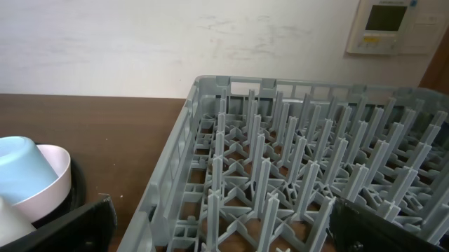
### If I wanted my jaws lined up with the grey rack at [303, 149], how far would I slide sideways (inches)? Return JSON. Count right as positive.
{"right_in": 4.1}

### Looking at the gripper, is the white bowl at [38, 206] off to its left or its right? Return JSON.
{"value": "left"}

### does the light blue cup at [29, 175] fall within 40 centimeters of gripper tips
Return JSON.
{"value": true}

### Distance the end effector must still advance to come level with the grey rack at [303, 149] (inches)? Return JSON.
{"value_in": 7.4}

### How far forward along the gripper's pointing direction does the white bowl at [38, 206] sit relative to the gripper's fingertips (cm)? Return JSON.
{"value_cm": 13.1}

